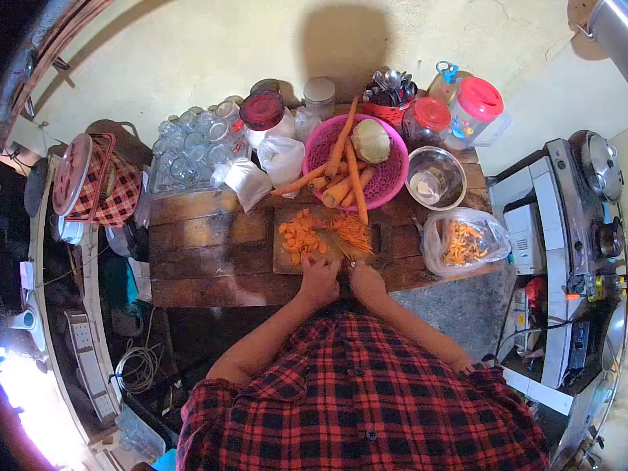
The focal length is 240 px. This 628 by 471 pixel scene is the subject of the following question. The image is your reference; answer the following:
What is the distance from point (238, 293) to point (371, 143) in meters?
0.52

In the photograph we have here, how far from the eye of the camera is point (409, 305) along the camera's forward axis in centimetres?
134.1

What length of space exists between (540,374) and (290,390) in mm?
1702

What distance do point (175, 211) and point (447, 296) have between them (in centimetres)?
151.0

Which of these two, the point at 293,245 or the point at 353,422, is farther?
the point at 293,245

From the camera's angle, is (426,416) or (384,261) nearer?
(426,416)

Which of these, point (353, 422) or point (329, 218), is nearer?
point (353, 422)

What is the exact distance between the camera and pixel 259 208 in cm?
65.0

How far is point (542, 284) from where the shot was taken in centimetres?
102.1

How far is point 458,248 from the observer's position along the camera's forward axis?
58.7cm

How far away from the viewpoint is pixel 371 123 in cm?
53.1

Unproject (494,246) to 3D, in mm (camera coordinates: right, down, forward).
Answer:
(527, 36, 566)

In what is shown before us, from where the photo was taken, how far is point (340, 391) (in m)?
0.20

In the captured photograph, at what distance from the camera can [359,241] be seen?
590 mm

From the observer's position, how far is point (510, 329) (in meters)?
1.26

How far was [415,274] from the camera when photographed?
587 millimetres

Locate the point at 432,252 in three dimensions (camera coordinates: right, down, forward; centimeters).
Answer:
(28.7, 4.4, 53.8)

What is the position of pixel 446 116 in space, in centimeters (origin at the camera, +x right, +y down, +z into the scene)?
(33.6, -31.1, 50.5)

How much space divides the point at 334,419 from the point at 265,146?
19.07 inches

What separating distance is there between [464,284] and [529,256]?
0.53 meters

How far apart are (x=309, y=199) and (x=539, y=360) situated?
1.76 meters
